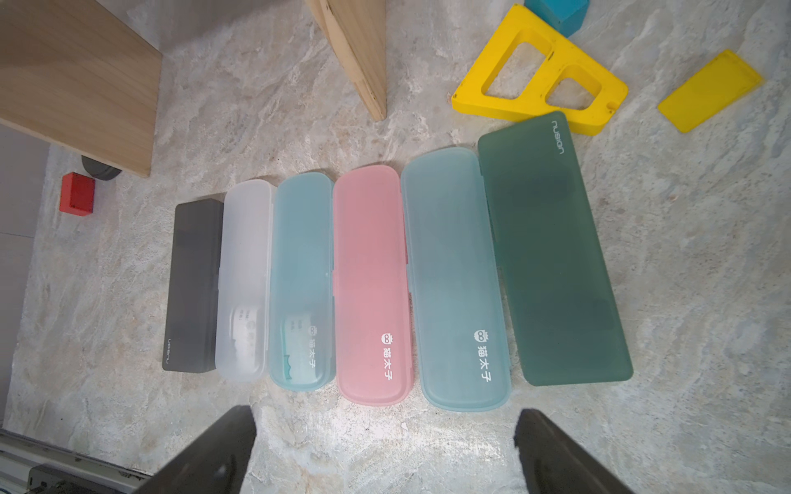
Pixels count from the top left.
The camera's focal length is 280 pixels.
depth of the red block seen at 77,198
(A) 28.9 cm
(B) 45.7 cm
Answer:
B
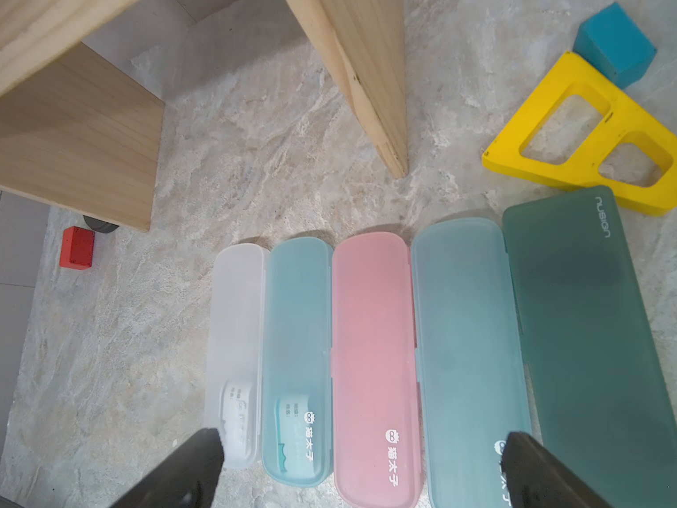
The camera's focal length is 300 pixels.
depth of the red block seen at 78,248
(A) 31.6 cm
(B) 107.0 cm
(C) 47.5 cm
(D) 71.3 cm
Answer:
C
